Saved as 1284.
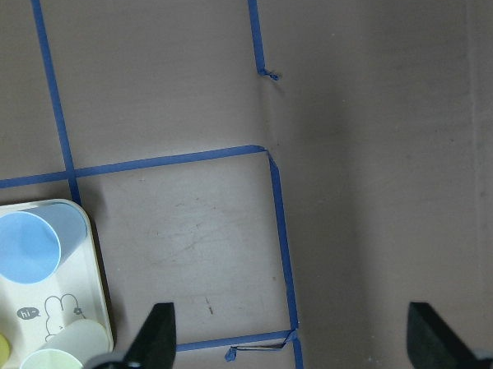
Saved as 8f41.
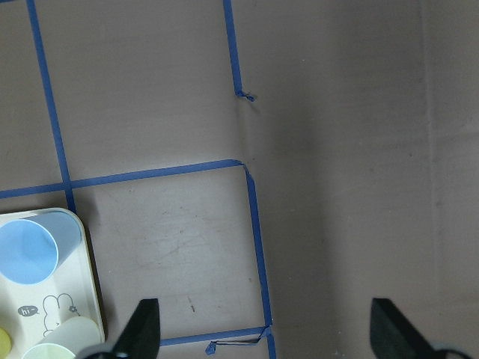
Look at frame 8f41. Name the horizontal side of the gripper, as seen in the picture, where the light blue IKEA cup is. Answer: left
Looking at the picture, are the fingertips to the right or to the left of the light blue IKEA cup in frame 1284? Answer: right
